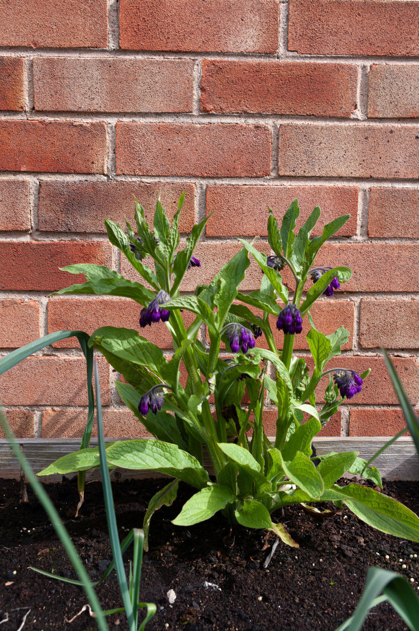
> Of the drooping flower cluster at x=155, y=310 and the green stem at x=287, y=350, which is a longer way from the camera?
Looks like the green stem.
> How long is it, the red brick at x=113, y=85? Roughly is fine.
close to 23 centimetres
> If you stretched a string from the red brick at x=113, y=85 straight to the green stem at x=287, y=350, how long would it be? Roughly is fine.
Somewhere around 47 centimetres.
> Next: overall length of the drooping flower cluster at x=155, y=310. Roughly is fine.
It's about 4 centimetres long.
